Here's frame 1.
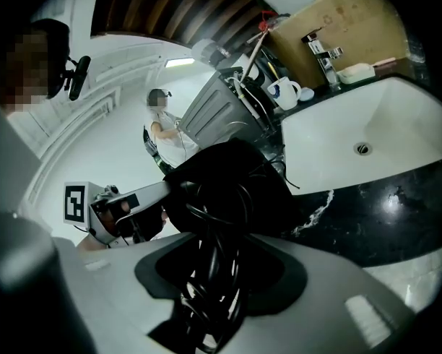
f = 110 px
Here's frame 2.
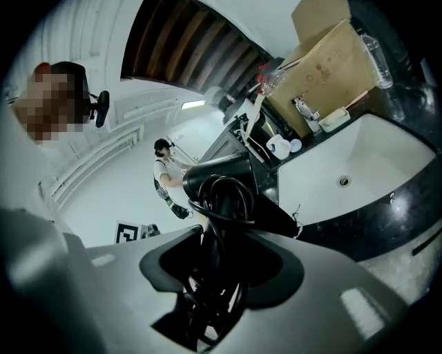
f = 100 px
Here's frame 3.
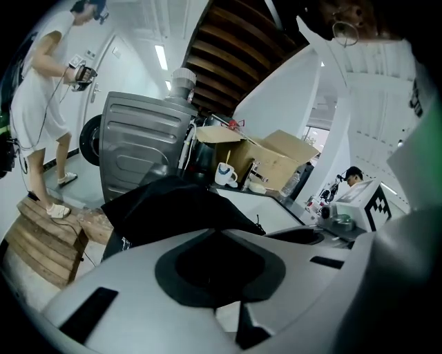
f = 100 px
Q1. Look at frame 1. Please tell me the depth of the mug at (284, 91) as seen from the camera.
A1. 25.3 cm

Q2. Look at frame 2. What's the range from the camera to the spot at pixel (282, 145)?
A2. 38.9 cm

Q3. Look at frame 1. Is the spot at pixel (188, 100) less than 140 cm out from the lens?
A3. nope

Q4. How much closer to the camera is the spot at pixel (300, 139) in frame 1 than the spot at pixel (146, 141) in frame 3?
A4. 28.1 cm

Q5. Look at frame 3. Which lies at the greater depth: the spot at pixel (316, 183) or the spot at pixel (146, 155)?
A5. the spot at pixel (316, 183)

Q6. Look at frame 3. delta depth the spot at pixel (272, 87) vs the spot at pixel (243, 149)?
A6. 68.9 cm

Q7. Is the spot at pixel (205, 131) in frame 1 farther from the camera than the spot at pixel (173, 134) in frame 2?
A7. nope

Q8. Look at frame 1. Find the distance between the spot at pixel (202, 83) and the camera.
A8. 285.0 cm

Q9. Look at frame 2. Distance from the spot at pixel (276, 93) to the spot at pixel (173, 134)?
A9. 283.0 cm

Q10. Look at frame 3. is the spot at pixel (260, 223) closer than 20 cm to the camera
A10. nope

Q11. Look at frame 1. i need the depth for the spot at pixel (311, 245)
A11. 9.0 cm

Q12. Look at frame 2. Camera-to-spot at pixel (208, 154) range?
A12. 85.9 cm

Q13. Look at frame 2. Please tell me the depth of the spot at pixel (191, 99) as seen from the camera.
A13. 274.3 cm

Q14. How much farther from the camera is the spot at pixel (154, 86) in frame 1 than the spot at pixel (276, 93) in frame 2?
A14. 159.7 cm

